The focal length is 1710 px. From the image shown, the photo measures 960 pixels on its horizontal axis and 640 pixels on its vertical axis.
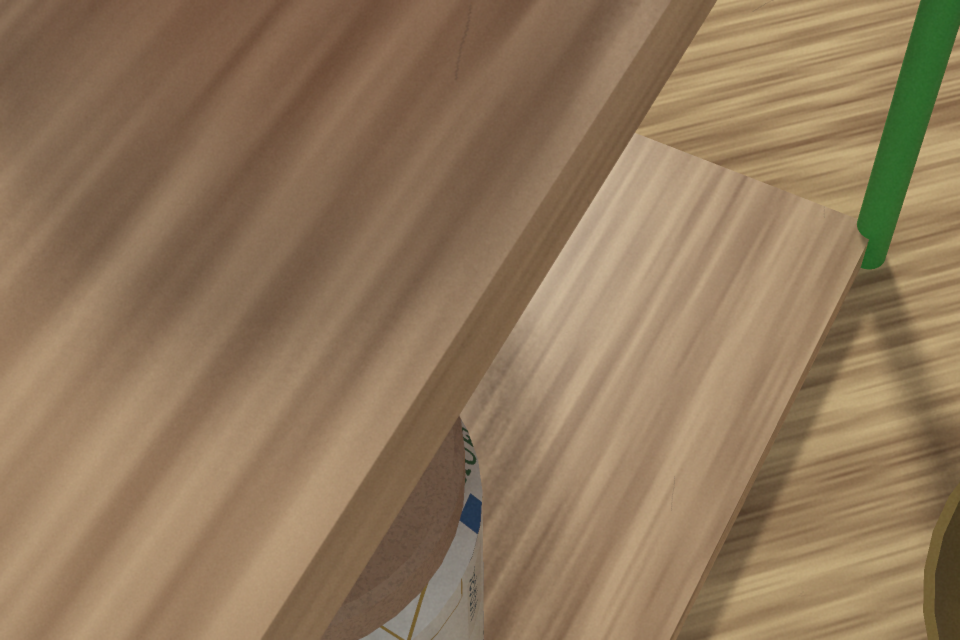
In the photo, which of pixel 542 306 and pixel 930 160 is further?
pixel 930 160

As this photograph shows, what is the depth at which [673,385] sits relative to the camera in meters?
0.52

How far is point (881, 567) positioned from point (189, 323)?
0.37m

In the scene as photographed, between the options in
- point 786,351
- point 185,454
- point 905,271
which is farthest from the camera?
point 905,271

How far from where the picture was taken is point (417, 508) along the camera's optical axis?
13.13 inches

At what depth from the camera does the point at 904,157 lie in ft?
1.70

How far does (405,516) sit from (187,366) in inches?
6.67

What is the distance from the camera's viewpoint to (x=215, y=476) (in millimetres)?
160

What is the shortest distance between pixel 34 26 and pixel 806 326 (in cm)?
37.4

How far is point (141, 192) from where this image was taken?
18.0 centimetres

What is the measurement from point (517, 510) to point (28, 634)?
351 millimetres

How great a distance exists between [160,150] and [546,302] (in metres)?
0.36

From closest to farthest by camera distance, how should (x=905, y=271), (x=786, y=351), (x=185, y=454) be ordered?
(x=185, y=454) < (x=786, y=351) < (x=905, y=271)

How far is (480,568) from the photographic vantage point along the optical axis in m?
0.37

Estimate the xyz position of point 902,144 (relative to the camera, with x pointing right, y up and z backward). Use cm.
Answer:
(12.6, 5.2, -51.2)

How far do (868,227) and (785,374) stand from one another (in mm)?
61

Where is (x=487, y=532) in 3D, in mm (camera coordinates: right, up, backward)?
(2, -61, -493)

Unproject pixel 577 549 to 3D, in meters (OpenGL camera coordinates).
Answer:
(0.028, -0.066, -0.490)

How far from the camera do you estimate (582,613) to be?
479 mm

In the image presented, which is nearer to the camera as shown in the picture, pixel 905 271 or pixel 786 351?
pixel 786 351

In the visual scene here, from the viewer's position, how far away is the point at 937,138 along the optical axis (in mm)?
596

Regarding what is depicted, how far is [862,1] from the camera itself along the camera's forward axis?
634 millimetres

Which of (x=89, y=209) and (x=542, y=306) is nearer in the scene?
(x=89, y=209)
